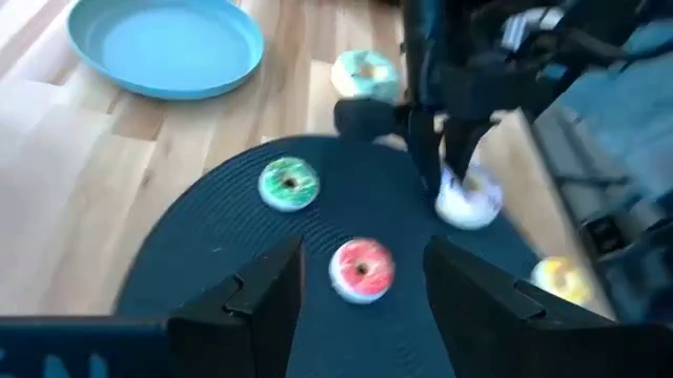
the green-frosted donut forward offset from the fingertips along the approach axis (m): 0.192
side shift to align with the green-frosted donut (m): 0.056 left
